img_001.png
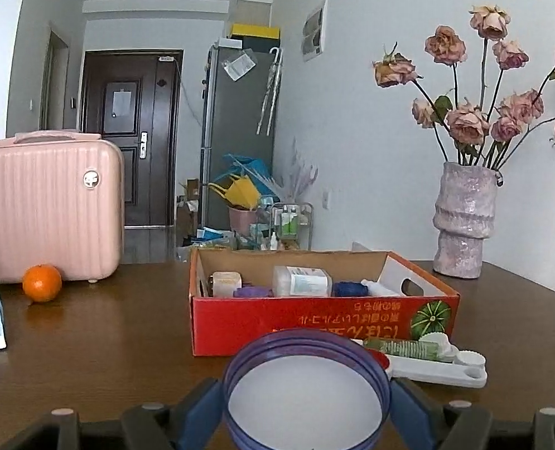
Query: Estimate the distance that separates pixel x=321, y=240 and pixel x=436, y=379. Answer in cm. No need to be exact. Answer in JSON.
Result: {"estimate_cm": 190}
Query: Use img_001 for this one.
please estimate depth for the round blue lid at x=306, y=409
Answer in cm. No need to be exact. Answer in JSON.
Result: {"estimate_cm": 13}
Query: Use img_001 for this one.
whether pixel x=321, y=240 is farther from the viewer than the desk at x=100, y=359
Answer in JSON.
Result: {"estimate": true}
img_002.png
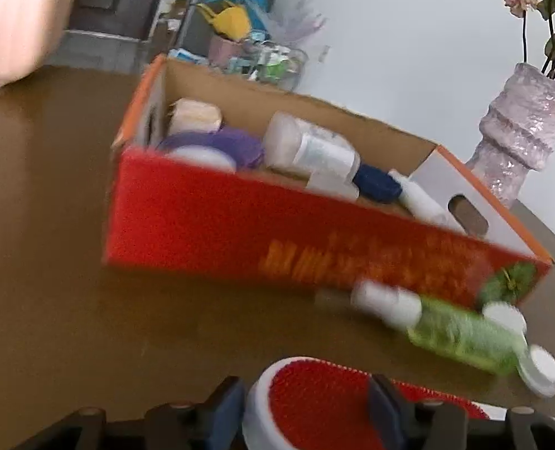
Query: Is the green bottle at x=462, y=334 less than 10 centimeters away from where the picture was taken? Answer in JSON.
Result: {"estimate": false}
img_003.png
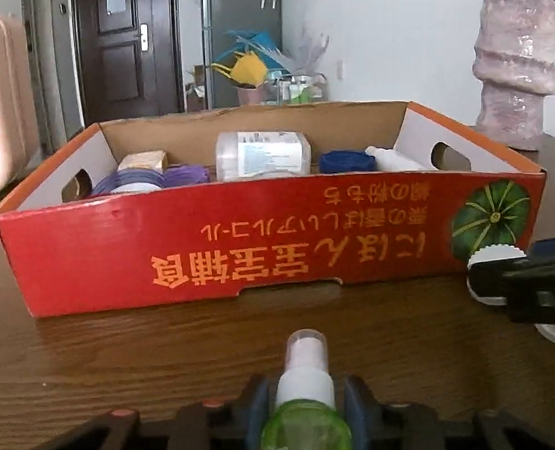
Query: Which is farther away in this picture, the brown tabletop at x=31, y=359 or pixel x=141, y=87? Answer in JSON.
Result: {"estimate": "pixel x=141, y=87"}
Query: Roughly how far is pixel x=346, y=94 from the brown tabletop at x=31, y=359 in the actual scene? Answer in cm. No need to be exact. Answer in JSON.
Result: {"estimate_cm": 178}
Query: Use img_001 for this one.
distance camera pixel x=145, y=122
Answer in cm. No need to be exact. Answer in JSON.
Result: {"estimate_cm": 466}
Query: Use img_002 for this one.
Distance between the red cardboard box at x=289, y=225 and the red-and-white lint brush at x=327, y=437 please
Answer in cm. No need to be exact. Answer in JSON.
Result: {"estimate_cm": 12}
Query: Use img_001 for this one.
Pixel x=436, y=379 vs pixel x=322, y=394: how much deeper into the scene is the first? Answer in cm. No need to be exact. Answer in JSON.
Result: {"estimate_cm": 25}
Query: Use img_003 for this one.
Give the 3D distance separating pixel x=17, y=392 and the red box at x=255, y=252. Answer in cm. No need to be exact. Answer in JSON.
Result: {"estimate_cm": 15}
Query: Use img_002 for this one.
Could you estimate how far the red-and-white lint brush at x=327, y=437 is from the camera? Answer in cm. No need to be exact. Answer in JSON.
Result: {"estimate_cm": 12}
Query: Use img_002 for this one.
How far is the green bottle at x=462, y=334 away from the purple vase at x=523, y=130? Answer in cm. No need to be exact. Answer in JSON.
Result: {"estimate_cm": 48}
